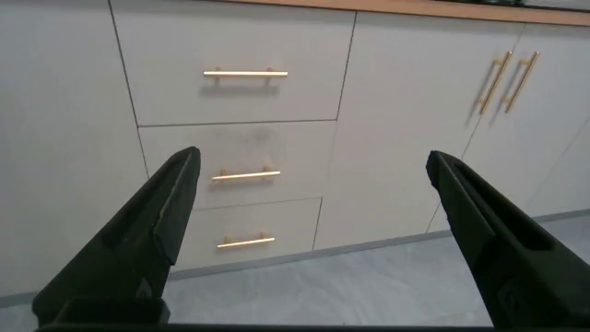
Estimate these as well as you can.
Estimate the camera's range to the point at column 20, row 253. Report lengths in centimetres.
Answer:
approximately 65.5 centimetres
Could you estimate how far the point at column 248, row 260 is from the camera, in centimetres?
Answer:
approximately 91.2 centimetres
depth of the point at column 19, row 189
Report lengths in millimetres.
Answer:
approximately 559 millimetres
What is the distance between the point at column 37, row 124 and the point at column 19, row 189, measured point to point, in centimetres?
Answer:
approximately 15.7 centimetres
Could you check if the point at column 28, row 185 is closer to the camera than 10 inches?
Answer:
no
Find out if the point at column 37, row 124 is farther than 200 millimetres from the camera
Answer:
yes
